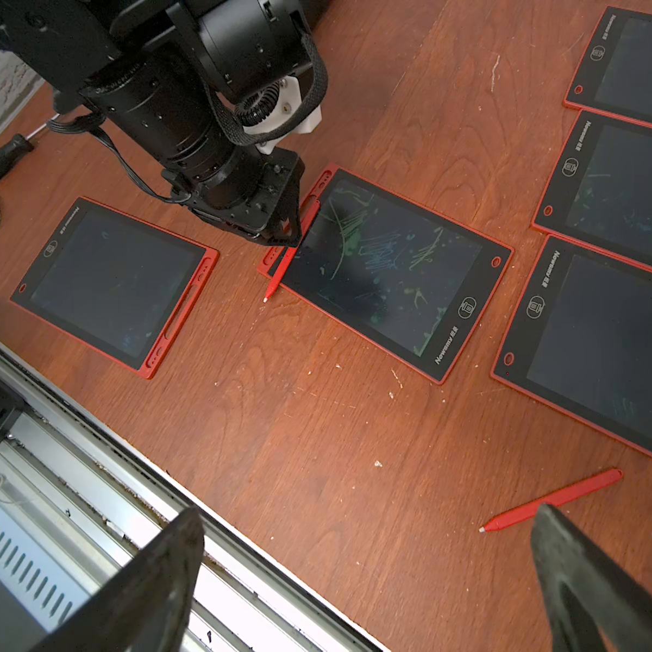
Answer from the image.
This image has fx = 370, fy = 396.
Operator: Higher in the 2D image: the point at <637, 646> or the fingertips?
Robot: the fingertips
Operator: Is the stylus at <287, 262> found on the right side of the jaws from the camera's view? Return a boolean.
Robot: false
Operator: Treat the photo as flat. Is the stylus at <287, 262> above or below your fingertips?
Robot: above
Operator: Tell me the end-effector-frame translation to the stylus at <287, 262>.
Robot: 92 millimetres to the left, then 27 millimetres down, then 296 millimetres forward
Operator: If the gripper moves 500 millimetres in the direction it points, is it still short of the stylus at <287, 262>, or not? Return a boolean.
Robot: false
